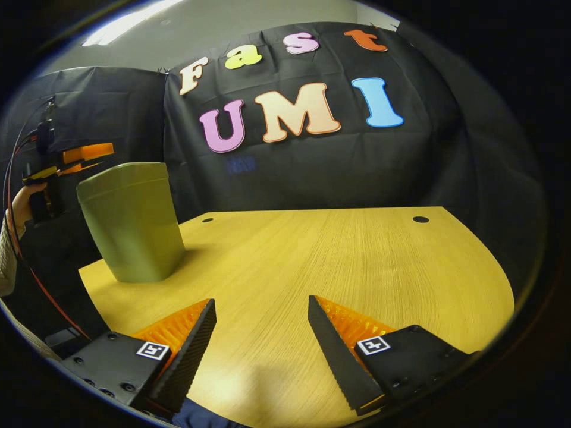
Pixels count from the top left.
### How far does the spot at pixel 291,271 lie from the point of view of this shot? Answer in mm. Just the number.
370

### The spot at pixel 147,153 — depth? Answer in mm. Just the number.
941

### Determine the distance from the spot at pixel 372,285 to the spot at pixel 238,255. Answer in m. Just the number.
0.320

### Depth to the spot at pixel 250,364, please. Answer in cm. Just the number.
16.0

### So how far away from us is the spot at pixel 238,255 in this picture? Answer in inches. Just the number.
18.3

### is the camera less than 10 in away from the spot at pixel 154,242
nope

